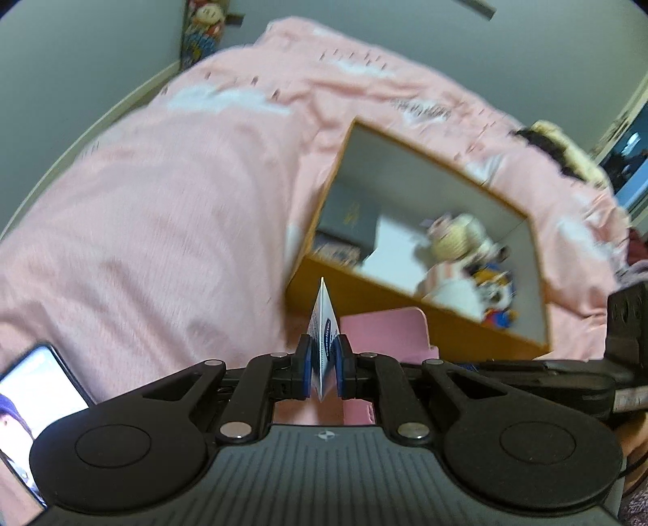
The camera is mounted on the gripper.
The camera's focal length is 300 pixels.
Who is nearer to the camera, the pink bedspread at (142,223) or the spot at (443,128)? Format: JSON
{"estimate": "pink bedspread at (142,223)"}
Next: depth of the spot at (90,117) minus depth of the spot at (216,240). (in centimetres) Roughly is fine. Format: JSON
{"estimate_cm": 75}
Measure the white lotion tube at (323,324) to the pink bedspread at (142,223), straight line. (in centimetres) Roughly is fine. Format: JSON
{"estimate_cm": 12}
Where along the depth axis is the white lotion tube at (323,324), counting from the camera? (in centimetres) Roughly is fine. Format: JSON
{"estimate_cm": 14}
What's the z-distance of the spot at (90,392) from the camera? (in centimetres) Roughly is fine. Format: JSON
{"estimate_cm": 11}
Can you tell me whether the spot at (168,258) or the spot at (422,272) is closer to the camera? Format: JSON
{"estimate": "spot at (168,258)"}
